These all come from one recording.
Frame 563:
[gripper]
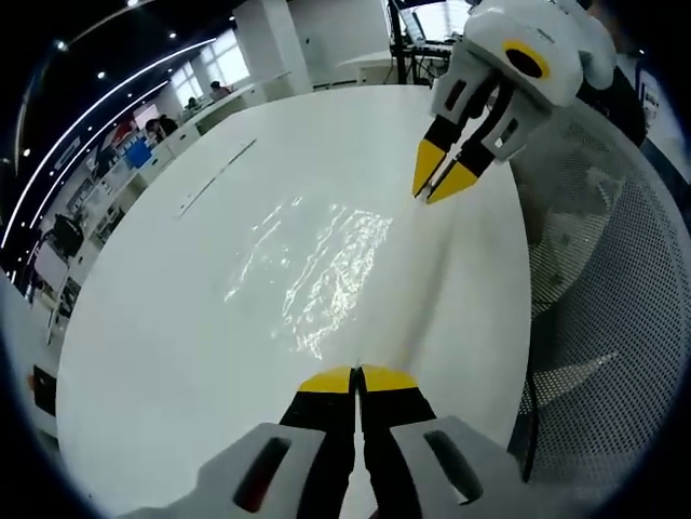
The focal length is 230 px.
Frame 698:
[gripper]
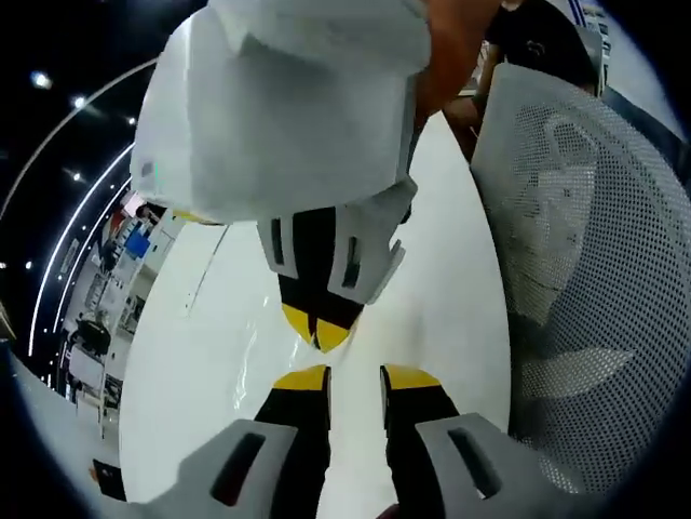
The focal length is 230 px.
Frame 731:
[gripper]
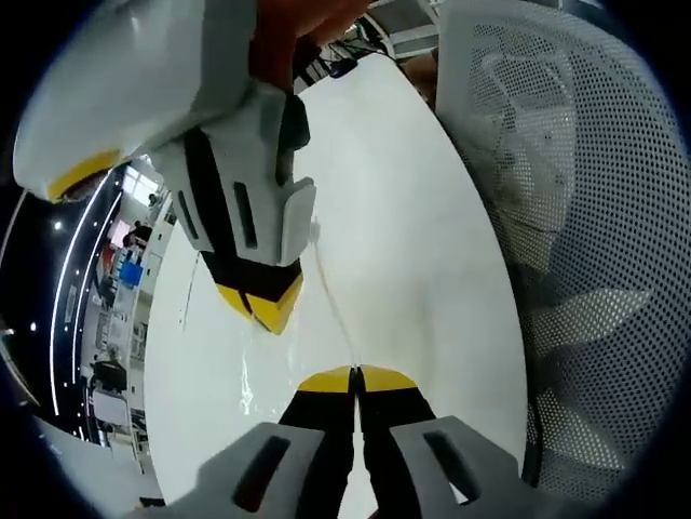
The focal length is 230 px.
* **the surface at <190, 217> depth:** 3in.
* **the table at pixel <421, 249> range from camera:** 8in.
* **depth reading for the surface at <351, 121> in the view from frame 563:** 18in.
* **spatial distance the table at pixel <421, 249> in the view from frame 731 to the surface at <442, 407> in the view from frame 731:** 5in.
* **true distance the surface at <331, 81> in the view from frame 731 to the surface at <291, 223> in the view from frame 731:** 27in.
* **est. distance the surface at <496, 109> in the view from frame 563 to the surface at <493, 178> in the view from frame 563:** 7in.
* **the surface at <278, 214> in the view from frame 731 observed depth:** 3in.
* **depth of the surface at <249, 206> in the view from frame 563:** 13in.
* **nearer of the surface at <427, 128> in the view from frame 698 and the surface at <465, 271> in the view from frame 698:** The surface at <465, 271> in the view from frame 698.
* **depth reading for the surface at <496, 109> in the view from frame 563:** 5in.
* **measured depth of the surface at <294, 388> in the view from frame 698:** 3in.
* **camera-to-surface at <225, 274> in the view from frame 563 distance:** 10in.
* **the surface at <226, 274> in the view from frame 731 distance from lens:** 4in.
